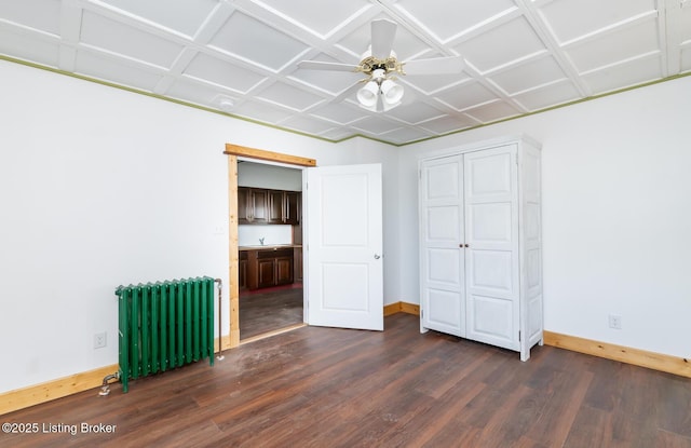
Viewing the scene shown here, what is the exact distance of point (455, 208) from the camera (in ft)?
11.5

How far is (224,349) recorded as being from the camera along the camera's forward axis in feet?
10.9

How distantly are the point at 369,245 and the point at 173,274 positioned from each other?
2242 millimetres

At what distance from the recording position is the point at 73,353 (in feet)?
8.21

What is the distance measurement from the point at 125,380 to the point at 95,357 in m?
0.40

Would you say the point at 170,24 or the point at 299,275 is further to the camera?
the point at 299,275

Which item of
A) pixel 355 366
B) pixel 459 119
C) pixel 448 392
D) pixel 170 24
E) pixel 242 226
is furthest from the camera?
pixel 242 226

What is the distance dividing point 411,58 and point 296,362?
9.54 feet

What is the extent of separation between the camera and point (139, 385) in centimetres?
258

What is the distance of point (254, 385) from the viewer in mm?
2561

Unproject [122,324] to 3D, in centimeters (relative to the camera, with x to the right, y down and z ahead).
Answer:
(-186, 84, 253)

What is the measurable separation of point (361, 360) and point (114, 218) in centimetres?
265

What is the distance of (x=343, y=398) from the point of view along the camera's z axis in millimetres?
2357

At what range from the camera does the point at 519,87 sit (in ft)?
9.54

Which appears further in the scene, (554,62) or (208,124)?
(208,124)

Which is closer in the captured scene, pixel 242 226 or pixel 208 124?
pixel 208 124

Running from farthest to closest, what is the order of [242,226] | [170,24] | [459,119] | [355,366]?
[242,226] → [459,119] → [355,366] → [170,24]

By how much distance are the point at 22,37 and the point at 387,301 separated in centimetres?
449

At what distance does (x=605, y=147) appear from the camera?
305cm

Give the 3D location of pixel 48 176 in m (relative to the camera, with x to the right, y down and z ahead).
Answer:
(-2.38, -0.38, 2.43)

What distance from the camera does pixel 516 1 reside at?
5.89 feet

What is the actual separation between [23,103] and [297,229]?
5198 mm

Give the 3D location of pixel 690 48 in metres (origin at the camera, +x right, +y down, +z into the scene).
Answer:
(2.61, -1.33, 2.29)
